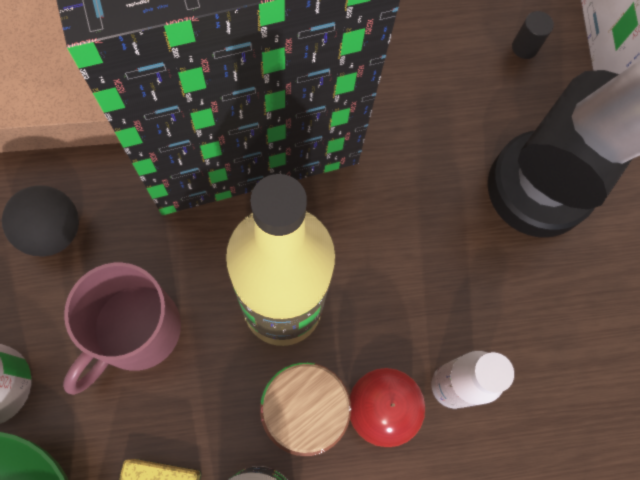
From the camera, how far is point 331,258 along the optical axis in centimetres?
46.0

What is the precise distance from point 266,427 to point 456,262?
26.0cm

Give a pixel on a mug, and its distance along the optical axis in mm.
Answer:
[118, 322], 627 mm

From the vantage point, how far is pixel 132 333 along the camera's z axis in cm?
62.5

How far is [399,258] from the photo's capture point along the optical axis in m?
0.662

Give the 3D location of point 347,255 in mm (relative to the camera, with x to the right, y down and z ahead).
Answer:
(27, 15, 661)

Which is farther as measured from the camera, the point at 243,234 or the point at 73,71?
the point at 73,71

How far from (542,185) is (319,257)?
0.849ft

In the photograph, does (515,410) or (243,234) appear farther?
(515,410)

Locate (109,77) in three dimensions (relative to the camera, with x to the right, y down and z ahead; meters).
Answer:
(-0.132, -0.102, 0.417)

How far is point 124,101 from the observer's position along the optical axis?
0.448 m

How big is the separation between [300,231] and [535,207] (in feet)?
1.137

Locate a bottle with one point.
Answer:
[472, 379]

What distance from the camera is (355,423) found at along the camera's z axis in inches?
22.61

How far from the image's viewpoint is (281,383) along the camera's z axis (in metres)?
0.515

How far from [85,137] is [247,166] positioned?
0.587ft

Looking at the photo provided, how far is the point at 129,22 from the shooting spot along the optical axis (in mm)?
384

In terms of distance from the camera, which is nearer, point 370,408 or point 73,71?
point 370,408

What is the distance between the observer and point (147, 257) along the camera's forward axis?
65.1 cm
